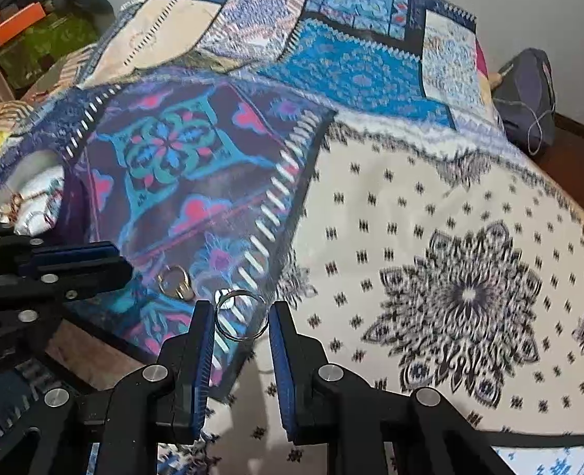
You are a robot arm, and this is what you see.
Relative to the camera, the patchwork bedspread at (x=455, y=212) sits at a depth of eighteen centimetres.
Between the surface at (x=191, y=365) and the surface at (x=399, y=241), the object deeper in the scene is the surface at (x=399, y=241).
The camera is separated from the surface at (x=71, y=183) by nineteen centimetres.
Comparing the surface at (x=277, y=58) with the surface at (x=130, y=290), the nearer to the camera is the surface at (x=130, y=290).
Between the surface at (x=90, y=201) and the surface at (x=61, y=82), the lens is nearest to the surface at (x=90, y=201).
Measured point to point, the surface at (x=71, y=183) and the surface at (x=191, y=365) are eighteen centimetres apart.
